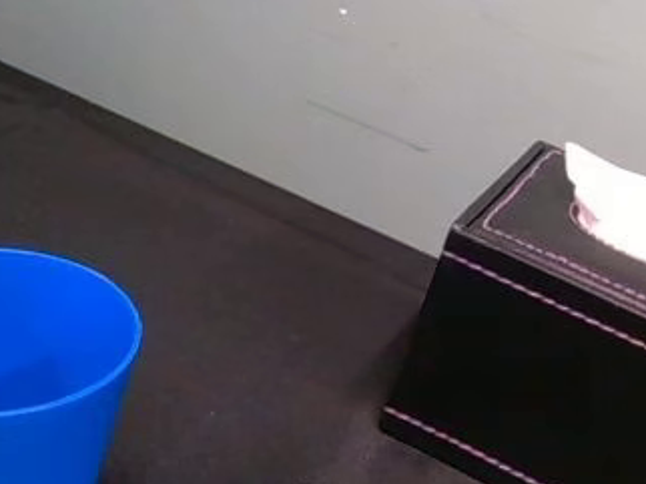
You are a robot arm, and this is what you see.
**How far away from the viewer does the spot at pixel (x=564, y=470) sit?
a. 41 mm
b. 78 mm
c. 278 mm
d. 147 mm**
c

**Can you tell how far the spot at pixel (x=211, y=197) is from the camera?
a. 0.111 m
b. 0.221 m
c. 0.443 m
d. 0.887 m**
c

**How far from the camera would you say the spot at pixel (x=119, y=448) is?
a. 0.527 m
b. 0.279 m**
b

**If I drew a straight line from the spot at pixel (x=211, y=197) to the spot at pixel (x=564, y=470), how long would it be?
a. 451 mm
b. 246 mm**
b

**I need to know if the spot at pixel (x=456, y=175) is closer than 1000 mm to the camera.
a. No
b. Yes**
b

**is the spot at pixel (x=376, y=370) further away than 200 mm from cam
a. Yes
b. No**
a

